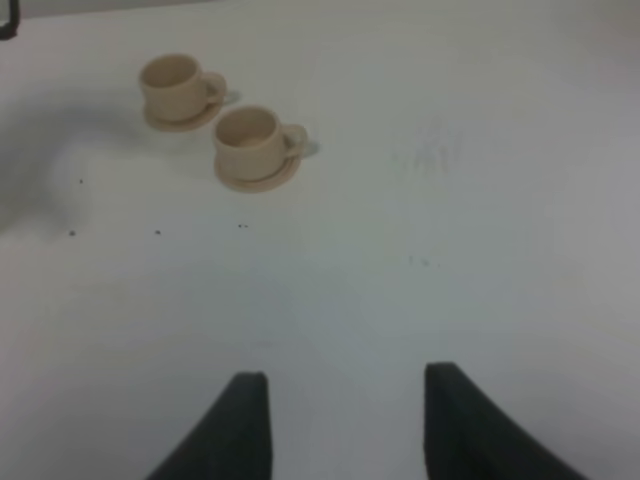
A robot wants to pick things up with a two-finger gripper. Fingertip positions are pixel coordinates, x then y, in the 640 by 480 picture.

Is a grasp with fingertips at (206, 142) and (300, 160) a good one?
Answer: Yes

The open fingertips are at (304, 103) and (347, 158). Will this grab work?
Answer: No

